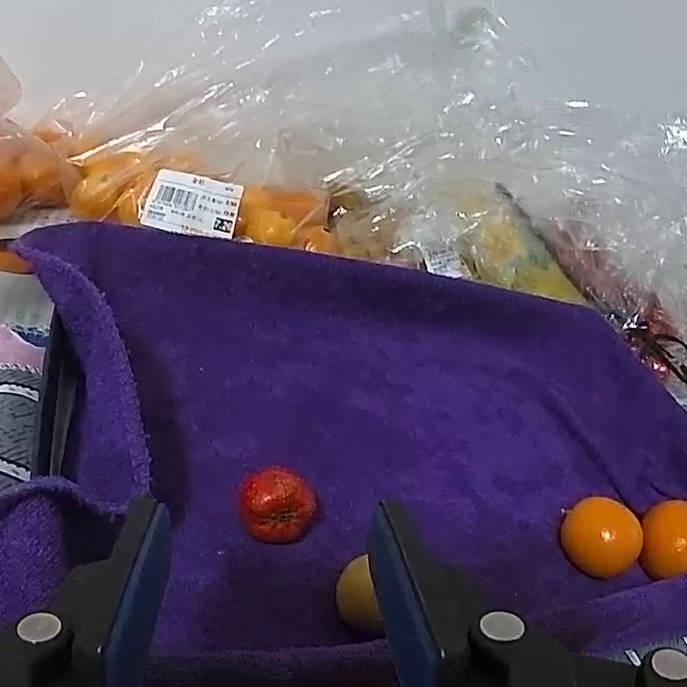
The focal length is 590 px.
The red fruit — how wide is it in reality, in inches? about 1.0 inches
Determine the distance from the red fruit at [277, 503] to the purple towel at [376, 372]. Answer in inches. about 4.8 inches
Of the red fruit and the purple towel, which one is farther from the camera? the purple towel
